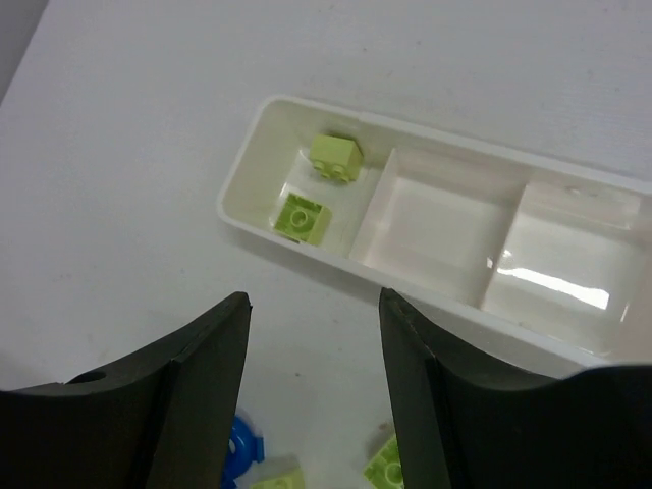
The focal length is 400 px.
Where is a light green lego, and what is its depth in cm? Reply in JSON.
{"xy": [336, 157], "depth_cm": 28.8}
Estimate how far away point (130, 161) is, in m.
0.391
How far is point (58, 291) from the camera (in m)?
0.384
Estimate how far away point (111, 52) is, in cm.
43.2
